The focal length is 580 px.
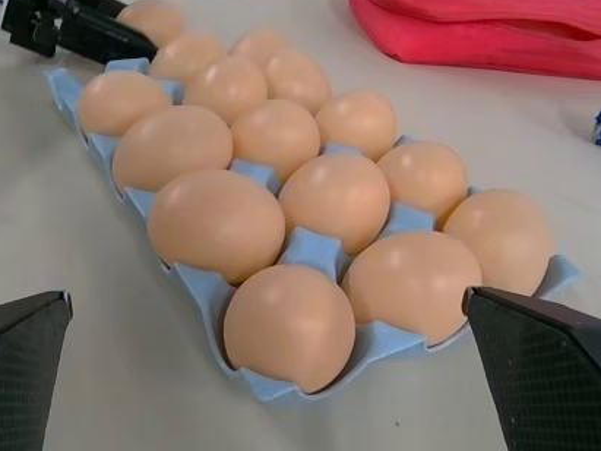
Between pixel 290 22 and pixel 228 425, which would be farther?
pixel 290 22

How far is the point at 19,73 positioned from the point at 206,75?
0.153m

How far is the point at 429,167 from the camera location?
0.241m

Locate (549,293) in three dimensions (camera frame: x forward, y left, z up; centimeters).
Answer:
(22.3, -9.2, -2.6)

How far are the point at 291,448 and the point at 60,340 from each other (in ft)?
0.346

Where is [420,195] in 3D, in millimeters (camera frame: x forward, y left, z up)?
(237, -47, 12)

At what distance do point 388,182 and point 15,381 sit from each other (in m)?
0.188

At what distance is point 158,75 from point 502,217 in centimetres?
18.9

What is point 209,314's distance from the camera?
177 millimetres

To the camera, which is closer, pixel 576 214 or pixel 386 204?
pixel 386 204

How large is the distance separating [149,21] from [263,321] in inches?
11.41

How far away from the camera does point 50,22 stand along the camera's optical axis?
33.7 centimetres

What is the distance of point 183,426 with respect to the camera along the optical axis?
174mm

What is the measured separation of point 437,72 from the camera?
1.558 feet

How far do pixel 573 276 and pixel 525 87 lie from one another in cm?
29.1

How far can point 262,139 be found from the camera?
244 millimetres

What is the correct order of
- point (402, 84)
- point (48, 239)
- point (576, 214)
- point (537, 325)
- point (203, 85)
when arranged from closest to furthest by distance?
point (537, 325) → point (48, 239) → point (203, 85) → point (576, 214) → point (402, 84)

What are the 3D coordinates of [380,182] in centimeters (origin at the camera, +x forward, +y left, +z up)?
(22.2, -3.0, 1.6)

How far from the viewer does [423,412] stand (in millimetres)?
197

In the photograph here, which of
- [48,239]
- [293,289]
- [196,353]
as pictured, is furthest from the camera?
[48,239]

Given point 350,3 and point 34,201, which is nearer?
point 34,201

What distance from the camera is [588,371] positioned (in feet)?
0.236

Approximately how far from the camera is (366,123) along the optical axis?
27.0 centimetres
